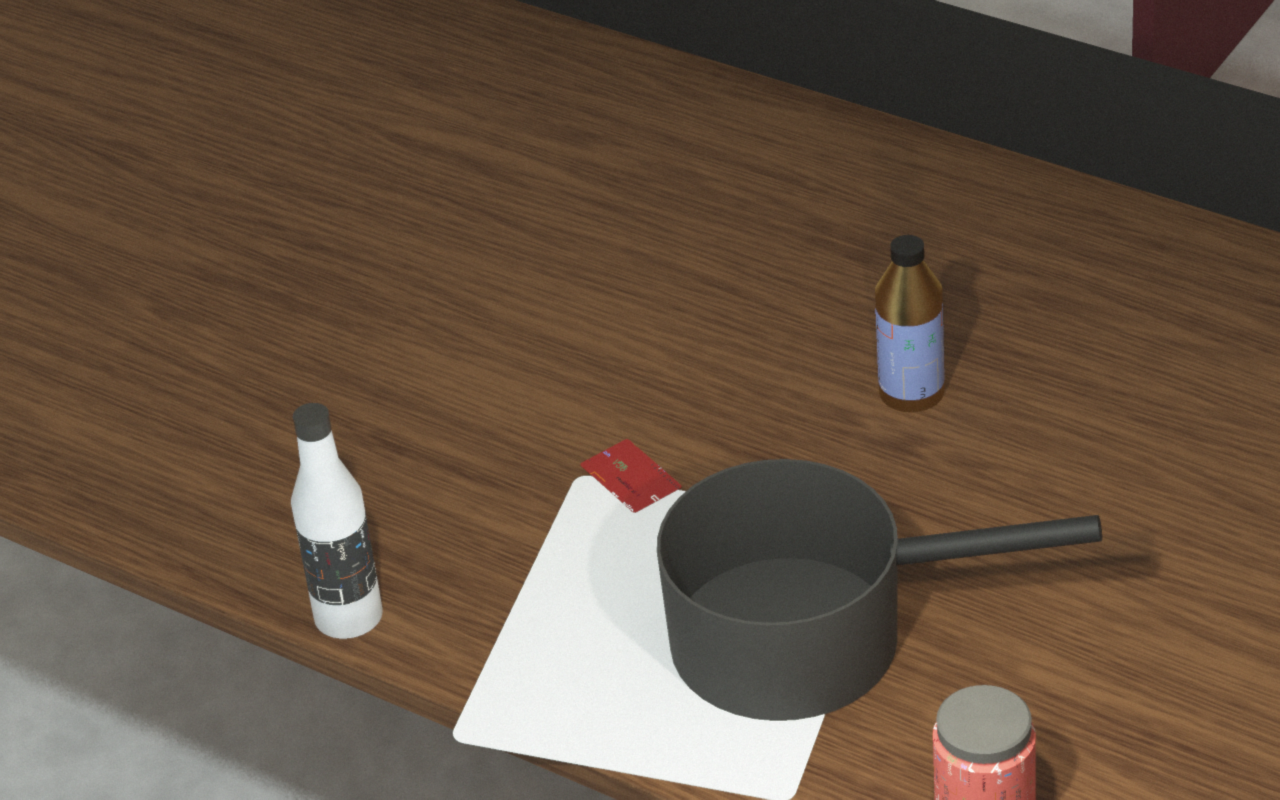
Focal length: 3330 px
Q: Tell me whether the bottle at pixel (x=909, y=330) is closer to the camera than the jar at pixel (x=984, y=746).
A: no
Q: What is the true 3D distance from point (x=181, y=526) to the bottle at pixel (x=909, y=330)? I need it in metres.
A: 0.68 m
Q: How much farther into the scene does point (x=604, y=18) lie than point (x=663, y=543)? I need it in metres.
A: 0.75 m
